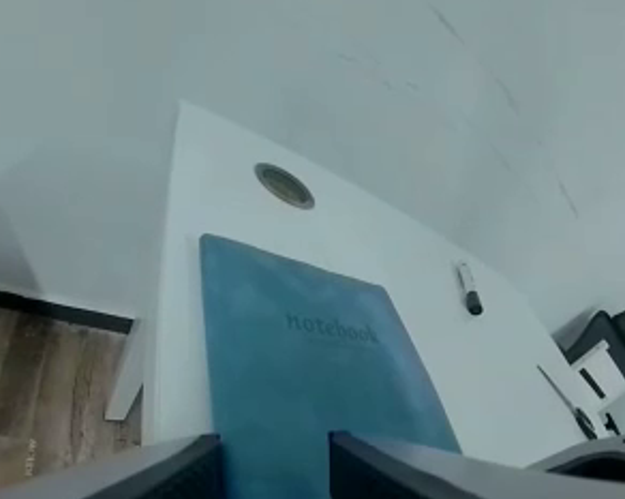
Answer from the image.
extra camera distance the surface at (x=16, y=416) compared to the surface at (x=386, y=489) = 0.415 m
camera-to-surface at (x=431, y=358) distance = 0.244 m
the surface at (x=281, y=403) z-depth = 0.119 m
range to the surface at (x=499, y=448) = 0.215 m
